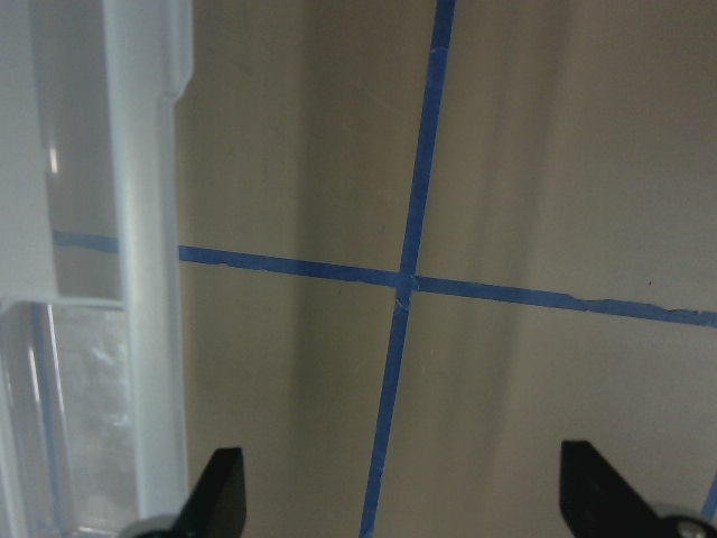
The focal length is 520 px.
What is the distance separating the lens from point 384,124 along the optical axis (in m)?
0.299

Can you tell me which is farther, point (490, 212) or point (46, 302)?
point (46, 302)

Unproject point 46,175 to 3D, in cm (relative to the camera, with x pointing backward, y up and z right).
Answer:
(-31.5, 5.7, -19.1)

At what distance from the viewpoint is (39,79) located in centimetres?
29.8

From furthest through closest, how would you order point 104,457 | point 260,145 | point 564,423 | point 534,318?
point 104,457, point 564,423, point 534,318, point 260,145

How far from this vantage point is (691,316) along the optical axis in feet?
1.069

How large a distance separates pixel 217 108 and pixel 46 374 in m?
0.221

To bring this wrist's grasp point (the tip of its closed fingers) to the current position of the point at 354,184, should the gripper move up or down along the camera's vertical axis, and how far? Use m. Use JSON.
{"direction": "up", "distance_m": 0.108}

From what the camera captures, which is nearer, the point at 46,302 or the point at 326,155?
the point at 326,155

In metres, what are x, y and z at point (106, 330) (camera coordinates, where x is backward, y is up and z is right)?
(-0.345, -0.040, -0.168)

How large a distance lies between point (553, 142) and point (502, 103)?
38mm

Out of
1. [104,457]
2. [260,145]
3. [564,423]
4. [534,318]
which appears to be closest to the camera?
[260,145]

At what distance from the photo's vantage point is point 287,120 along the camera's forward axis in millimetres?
300

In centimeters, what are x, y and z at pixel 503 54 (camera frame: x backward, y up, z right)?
(-28.5, 11.8, 7.8)

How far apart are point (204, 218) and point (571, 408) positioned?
26.9cm

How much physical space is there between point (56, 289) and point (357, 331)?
198 millimetres

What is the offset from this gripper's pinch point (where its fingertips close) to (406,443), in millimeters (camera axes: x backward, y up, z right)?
(-202, -63, 20)

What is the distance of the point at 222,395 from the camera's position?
1.171 feet

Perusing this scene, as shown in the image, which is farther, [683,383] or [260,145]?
[683,383]

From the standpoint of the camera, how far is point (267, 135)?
303 millimetres

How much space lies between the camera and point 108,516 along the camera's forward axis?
393 millimetres

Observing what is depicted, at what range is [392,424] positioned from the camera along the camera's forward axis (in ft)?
1.175

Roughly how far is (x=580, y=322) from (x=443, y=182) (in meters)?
0.127

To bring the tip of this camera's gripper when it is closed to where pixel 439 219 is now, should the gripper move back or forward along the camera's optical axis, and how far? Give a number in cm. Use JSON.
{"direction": "forward", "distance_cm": 15.4}

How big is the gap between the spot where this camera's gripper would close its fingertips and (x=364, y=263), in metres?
0.176

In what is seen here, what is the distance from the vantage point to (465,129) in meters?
0.298

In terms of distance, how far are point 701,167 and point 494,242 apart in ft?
0.406
